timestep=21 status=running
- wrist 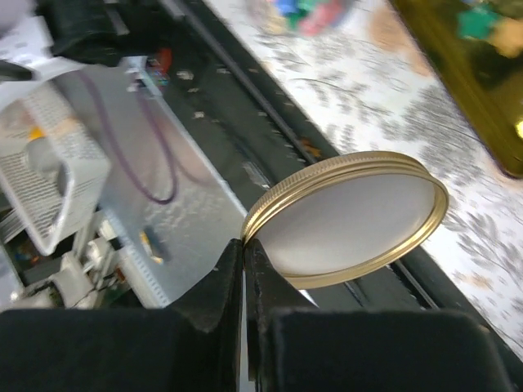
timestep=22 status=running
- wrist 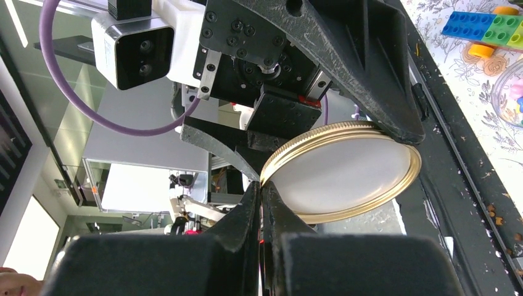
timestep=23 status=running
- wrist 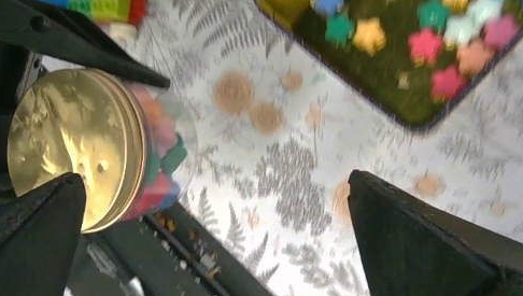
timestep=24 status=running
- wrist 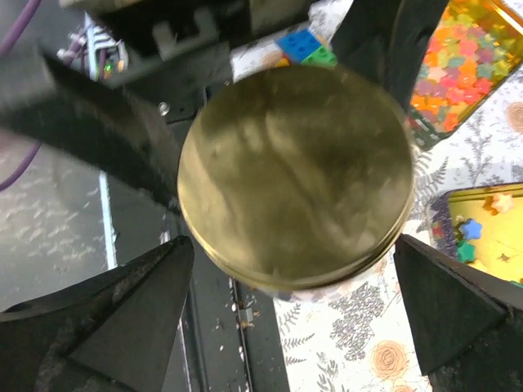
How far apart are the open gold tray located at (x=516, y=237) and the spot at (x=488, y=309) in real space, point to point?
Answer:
38.2 centimeters
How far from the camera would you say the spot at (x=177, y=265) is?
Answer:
13.3 centimeters
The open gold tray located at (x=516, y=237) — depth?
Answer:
37.0 centimeters
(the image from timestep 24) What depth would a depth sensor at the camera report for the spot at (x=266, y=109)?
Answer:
12.8 centimeters
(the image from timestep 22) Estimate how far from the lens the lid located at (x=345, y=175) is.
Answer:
14.3 centimeters
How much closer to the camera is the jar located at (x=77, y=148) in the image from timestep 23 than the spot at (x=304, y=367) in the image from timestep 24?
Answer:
14.8 centimeters
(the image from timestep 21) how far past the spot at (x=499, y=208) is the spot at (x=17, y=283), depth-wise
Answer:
161.0 centimeters
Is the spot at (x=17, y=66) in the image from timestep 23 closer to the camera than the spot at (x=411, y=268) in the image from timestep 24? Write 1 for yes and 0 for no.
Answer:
0
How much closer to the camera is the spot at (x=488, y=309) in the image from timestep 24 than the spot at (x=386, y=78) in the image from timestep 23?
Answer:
30.7 centimeters
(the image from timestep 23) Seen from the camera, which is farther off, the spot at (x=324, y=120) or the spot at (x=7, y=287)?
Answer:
the spot at (x=324, y=120)
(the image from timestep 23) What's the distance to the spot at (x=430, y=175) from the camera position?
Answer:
36.8 centimeters
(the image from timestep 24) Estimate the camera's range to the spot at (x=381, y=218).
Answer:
10.8 centimeters
